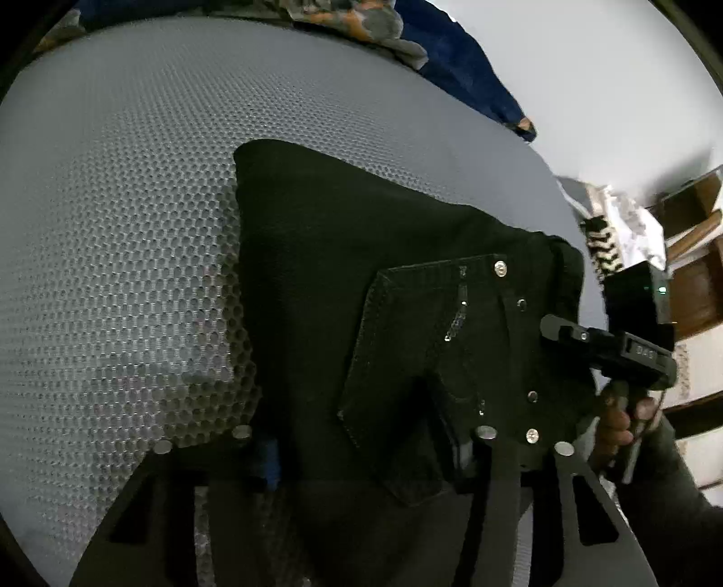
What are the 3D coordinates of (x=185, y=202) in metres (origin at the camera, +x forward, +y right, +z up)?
(0.119, -0.095, 0.055)

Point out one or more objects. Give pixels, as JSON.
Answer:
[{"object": "blue floral blanket", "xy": [361, 22]}, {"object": "grey mesh mattress", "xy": [135, 203]}]

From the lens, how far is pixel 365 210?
123mm

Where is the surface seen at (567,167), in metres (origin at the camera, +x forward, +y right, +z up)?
(0.648, 0.672, 0.451)

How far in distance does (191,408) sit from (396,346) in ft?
0.312

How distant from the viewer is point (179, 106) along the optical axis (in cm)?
12.7

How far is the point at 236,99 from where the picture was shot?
0.152 meters

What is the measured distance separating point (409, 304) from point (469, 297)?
0.040 m

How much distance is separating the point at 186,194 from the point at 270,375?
10.8cm

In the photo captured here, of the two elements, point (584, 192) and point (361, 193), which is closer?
point (361, 193)

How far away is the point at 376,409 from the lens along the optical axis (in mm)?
106

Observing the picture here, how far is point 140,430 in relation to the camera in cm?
8.3

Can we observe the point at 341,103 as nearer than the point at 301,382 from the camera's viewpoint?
No

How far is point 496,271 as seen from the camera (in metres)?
0.154

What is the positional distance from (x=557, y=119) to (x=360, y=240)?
0.772 meters

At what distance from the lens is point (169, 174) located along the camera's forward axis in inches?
4.63

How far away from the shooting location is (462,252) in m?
0.147

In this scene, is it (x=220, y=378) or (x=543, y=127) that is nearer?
(x=220, y=378)
